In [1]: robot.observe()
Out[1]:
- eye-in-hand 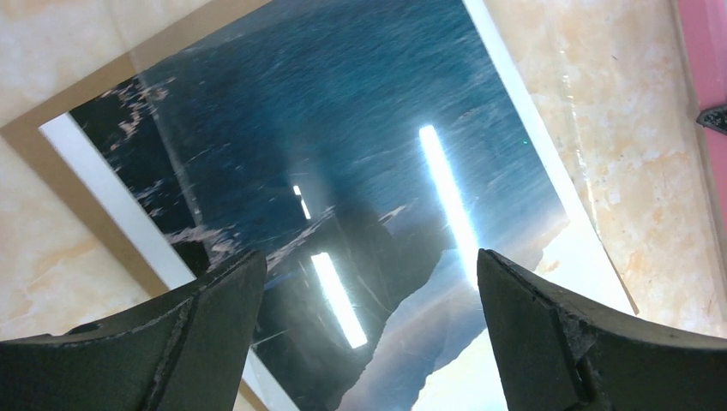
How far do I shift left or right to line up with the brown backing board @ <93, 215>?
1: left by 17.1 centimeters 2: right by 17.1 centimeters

1

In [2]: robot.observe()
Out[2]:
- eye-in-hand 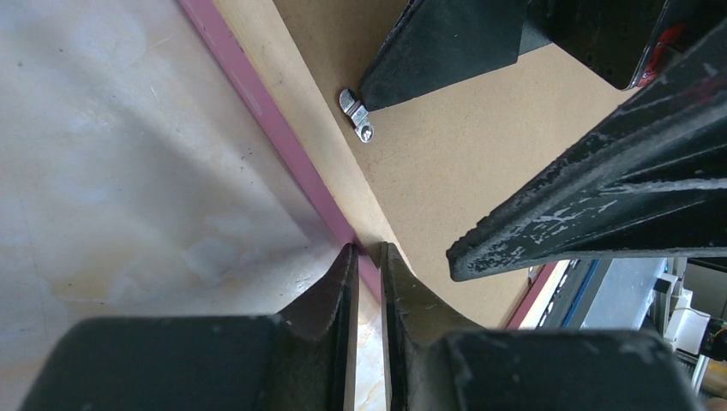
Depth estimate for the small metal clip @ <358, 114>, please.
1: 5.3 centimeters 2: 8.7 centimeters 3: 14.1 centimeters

3

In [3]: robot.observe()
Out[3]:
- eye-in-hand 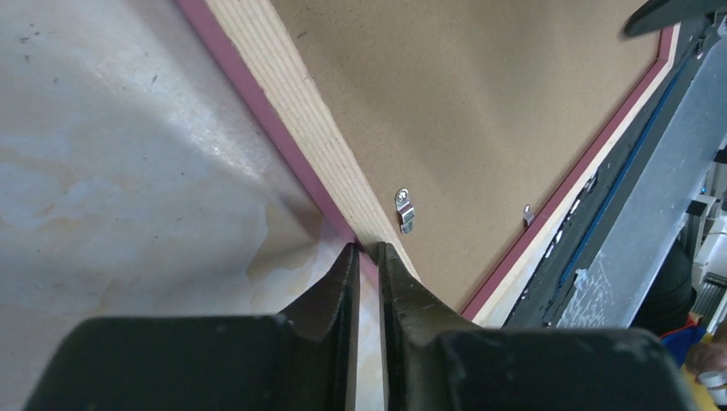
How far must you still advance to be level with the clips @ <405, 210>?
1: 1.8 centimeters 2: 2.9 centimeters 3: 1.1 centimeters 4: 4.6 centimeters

2

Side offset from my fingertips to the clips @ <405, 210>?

Right by 1.6 centimeters.

